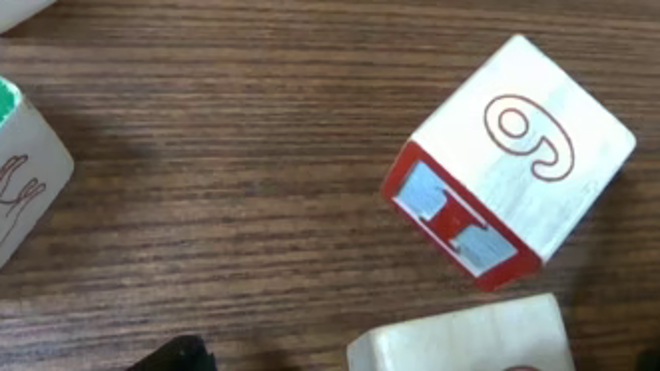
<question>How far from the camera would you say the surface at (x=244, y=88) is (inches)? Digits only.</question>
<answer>5.3</answer>
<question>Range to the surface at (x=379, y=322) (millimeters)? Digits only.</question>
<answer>123</answer>
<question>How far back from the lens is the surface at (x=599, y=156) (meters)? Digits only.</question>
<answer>0.105</answer>
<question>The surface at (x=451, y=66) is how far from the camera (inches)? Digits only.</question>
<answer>5.6</answer>
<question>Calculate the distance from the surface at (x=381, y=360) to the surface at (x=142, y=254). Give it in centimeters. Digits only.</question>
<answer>5.2</answer>
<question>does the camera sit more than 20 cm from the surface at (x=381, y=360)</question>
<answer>no</answer>
